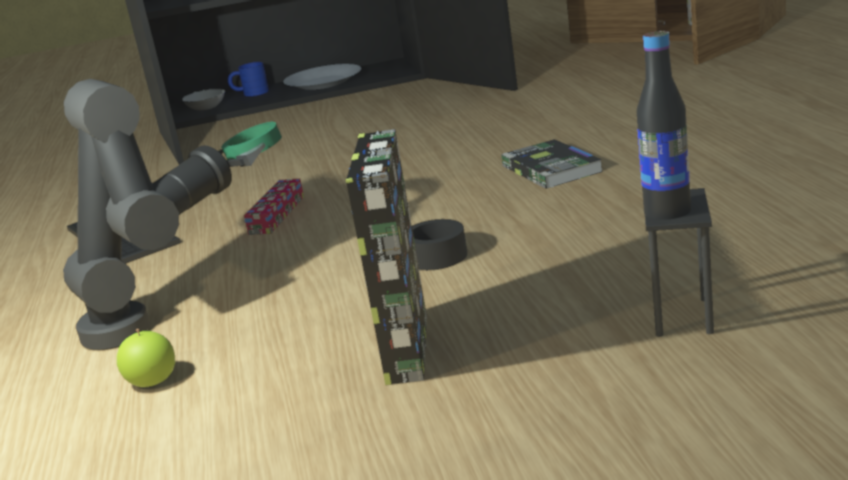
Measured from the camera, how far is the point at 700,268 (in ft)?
4.558

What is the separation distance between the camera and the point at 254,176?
2.264m

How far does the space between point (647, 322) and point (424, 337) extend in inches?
12.14

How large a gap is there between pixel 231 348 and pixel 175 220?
0.208m

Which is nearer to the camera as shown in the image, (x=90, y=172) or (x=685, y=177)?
(x=685, y=177)

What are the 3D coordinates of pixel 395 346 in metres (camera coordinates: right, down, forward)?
(-0.037, 0.138, 1.304)

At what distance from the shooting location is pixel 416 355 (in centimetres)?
130.9

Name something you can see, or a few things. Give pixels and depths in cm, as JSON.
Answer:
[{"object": "bottle", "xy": [662, 135], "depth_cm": 123.5}, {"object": "box", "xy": [388, 255], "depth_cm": 125.4}]

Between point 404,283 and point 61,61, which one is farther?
point 61,61

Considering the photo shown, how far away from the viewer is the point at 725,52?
2617 millimetres

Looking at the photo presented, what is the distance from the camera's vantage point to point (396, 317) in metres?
1.288

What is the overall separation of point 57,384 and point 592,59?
5.893 ft

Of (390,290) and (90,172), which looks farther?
(90,172)

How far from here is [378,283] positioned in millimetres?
1270

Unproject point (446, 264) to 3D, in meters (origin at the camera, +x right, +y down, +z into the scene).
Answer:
(0.037, 0.040, 1.642)

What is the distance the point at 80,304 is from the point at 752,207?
1.156 m

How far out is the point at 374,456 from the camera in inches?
46.52

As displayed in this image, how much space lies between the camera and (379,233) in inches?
48.94
